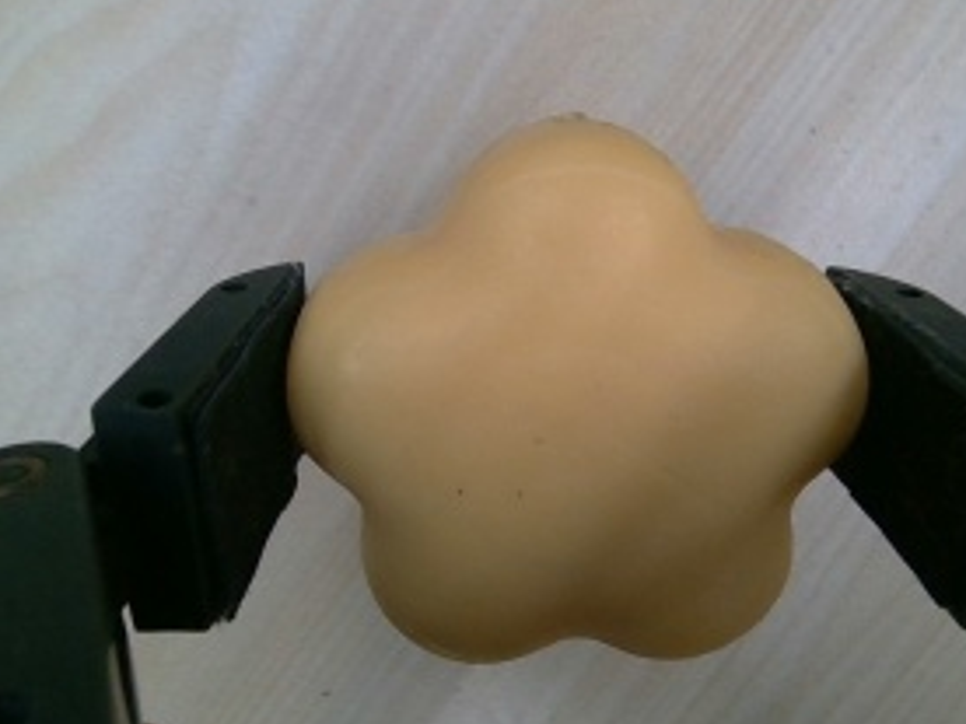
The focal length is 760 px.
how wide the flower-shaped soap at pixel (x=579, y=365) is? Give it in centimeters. About 5.4 cm
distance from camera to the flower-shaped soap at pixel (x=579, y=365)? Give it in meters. About 0.069 m
